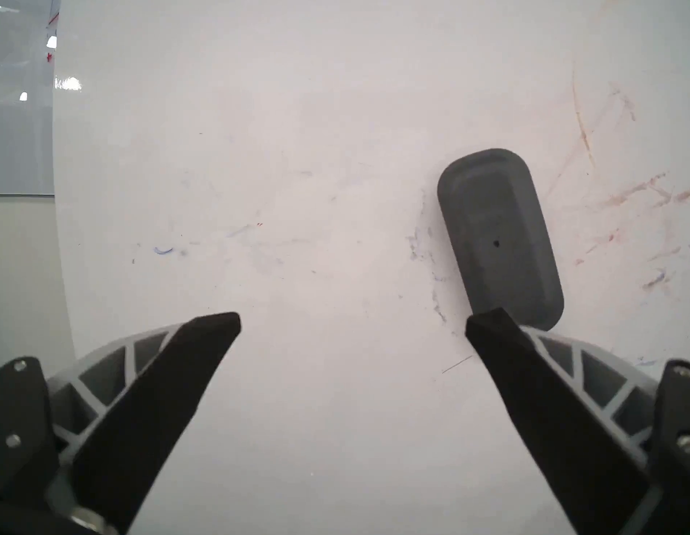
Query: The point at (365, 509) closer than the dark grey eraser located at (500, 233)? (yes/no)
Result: no
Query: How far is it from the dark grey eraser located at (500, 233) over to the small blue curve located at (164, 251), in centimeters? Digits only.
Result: 27.4
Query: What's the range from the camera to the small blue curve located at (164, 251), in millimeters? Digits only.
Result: 307
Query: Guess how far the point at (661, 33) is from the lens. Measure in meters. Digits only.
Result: 0.173
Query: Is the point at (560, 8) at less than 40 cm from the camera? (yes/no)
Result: yes
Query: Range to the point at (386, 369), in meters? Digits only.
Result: 0.282
